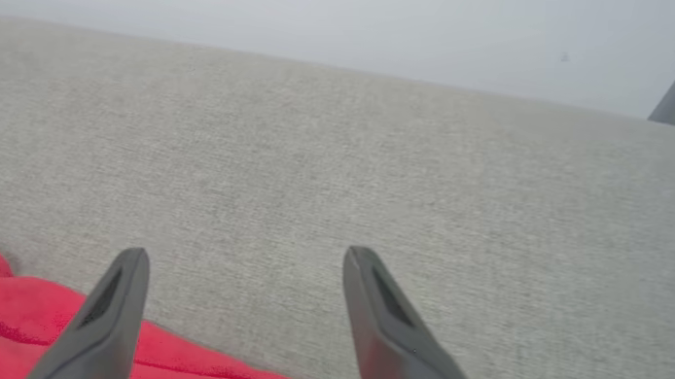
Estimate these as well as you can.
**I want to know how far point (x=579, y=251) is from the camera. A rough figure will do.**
about 28 cm

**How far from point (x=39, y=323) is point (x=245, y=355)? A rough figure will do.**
about 9 cm

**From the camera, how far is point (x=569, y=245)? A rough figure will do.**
about 28 cm

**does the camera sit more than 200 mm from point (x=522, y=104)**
yes

